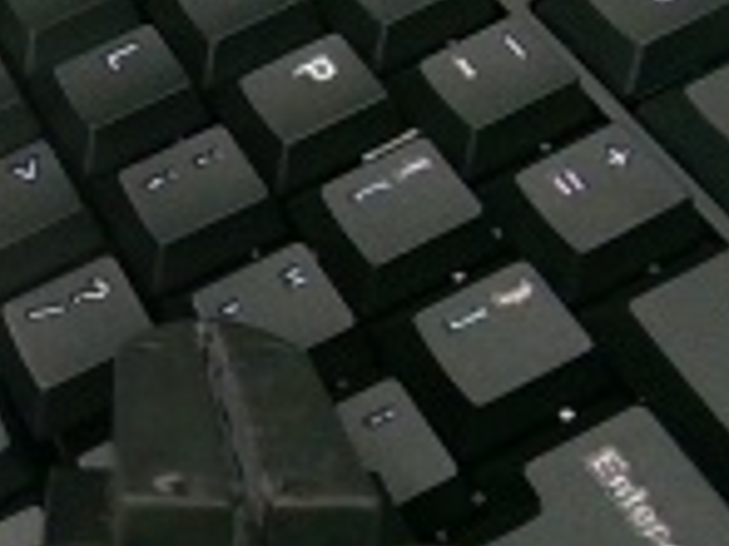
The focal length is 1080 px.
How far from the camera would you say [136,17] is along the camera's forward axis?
14.3cm

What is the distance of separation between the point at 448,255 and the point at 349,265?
11mm

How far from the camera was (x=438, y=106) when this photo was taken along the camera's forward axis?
0.134m

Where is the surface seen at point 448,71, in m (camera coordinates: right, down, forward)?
(0.009, -0.024, 0.135)

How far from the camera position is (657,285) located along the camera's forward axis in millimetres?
123

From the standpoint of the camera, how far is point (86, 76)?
133mm

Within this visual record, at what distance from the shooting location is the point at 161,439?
2.99 inches

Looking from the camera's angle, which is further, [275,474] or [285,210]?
[285,210]

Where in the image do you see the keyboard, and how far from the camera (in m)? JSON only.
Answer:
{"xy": [235, 52], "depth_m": 0.138}

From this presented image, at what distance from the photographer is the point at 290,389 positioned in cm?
8.4

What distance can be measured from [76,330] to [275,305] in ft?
0.072

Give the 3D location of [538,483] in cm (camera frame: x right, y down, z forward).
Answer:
(1.6, 2.0, 11.0)

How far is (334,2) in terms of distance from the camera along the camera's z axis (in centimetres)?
14.3

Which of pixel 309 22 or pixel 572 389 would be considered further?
pixel 309 22

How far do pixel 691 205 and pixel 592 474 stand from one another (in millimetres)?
33

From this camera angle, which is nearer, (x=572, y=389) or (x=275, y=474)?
(x=275, y=474)

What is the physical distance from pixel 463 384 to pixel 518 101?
3.7cm

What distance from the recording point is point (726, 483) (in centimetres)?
11.4
